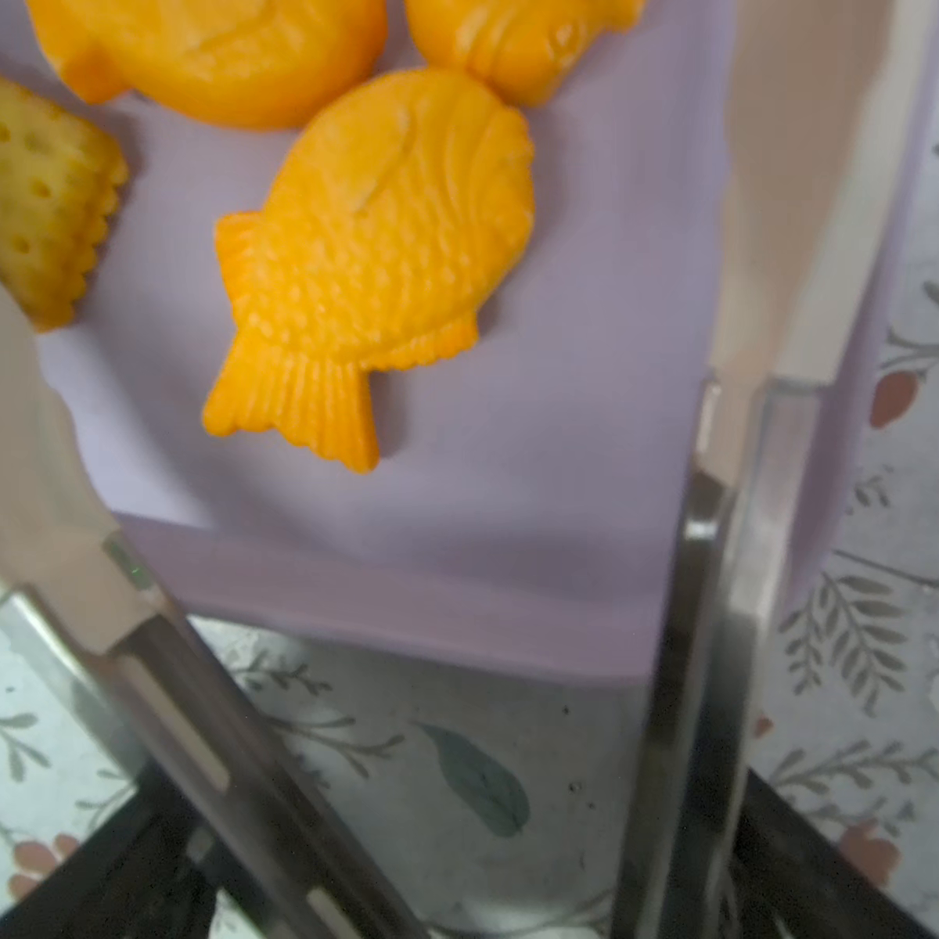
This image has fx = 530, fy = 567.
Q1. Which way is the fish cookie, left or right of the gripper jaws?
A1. Left, as far as I can tell.

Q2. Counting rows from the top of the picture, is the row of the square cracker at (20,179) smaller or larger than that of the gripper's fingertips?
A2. The row number is smaller for the square cracker at (20,179).

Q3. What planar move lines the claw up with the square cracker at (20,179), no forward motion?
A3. Move the gripper 6.9 cm left and 8.8 cm up.

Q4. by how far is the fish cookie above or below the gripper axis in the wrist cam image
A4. Moving 7.7 cm up aligns it.

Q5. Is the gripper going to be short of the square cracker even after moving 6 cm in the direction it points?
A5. No.

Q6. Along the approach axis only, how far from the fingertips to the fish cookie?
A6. Around 1.8 cm forward.

